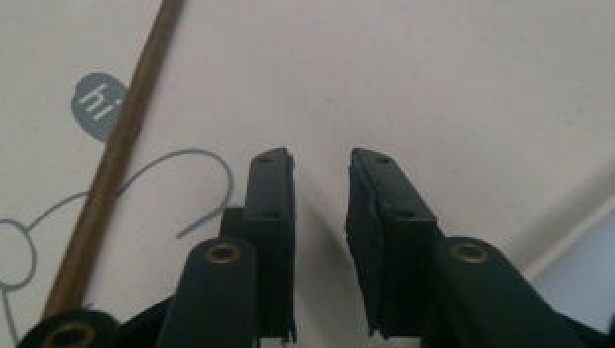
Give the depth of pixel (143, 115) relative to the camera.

5.3 inches

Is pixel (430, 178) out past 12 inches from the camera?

no

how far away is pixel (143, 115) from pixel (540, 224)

4.8 inches

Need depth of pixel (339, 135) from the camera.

5.2 inches

